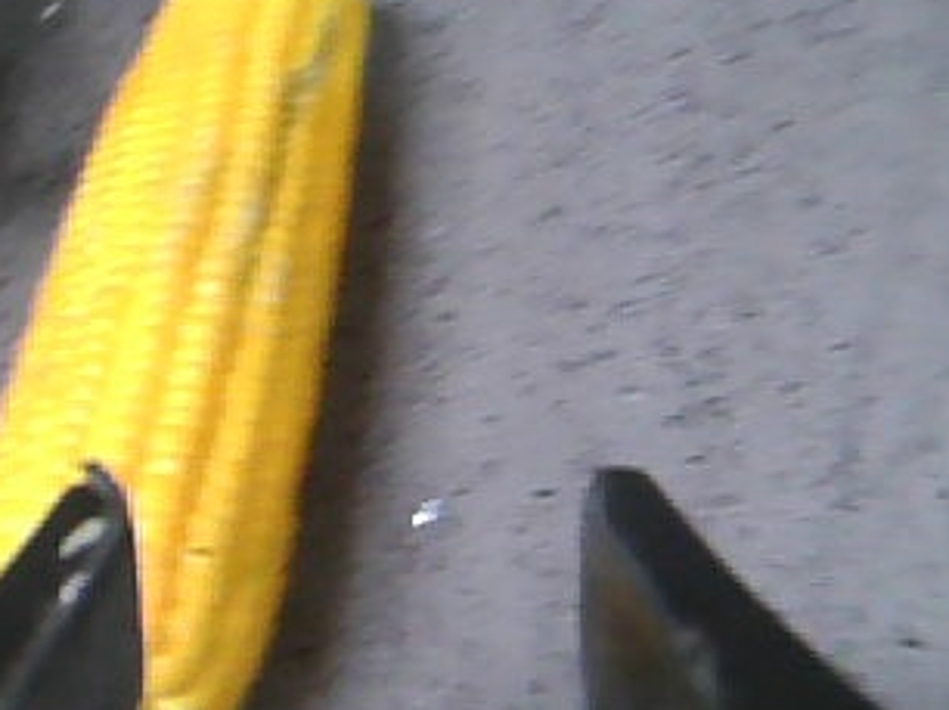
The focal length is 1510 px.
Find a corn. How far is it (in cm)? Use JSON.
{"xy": [169, 364], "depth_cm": 22.7}
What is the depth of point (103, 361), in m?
0.227
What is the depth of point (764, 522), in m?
0.248
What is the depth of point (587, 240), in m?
0.285
